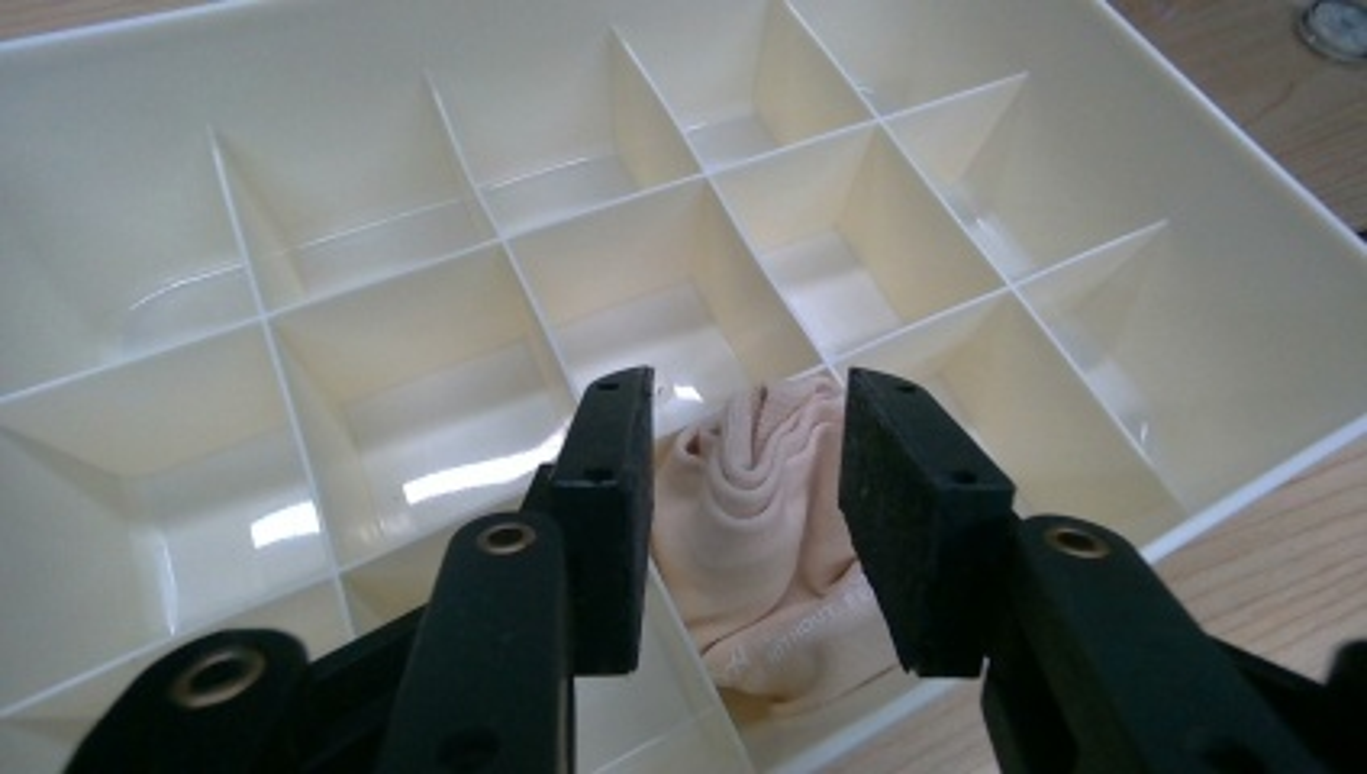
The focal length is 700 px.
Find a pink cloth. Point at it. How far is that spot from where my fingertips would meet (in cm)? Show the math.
Where the fingertips would meet: pixel (743, 434), depth ≈ 11.4 cm
Pink cloth: pixel (772, 533), depth ≈ 14.2 cm
Ahead = object depth − fingertip depth = 14.2 − 11.4 = 2.8 cm
Right of the fingertips ≈ 0.8 cm
Down from the fingertips ≈ 2.2 cm
Total distance = √(ahead² + right² + down²) = √(2.8² + 0.8² + 2.2²) = 3.6 cm
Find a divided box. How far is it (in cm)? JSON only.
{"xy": [372, 178], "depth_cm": 21.8}
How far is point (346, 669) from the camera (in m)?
0.062
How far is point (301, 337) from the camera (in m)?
0.171
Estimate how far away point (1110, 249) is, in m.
0.194
